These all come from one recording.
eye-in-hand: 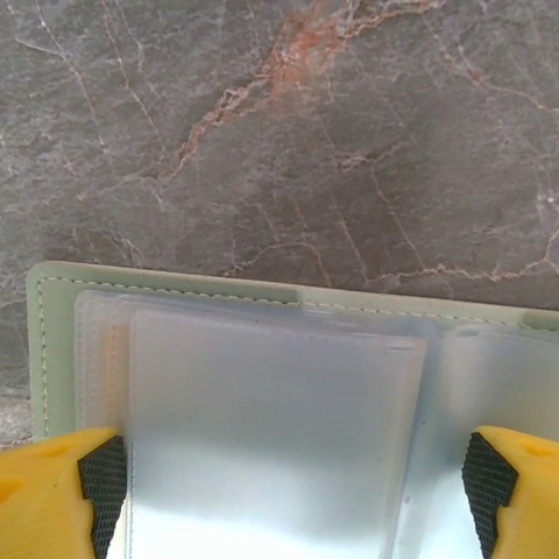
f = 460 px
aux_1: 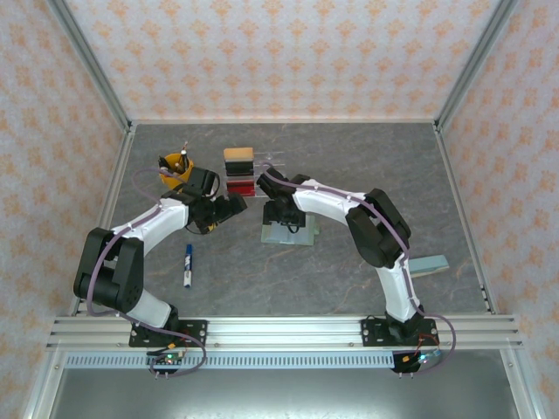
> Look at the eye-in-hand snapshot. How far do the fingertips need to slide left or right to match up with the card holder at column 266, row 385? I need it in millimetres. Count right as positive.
-5
